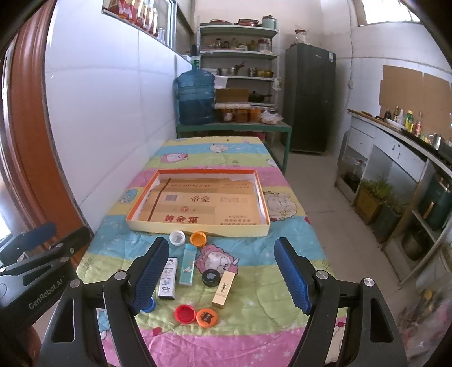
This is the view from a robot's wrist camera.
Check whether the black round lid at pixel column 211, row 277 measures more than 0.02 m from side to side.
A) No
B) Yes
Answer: B
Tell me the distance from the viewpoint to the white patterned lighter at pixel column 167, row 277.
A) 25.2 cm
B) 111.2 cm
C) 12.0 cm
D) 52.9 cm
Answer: A
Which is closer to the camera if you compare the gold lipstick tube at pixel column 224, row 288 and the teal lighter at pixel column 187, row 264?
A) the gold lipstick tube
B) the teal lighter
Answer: A
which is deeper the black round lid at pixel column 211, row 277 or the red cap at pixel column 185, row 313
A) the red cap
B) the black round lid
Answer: B
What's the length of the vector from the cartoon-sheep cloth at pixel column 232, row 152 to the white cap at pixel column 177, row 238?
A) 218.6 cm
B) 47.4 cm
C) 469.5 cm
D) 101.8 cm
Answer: B
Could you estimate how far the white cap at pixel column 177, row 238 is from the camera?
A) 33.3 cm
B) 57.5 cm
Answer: A
